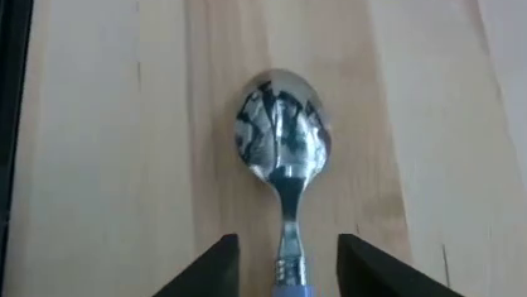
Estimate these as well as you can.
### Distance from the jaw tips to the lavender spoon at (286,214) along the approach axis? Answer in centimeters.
2.1 cm more.

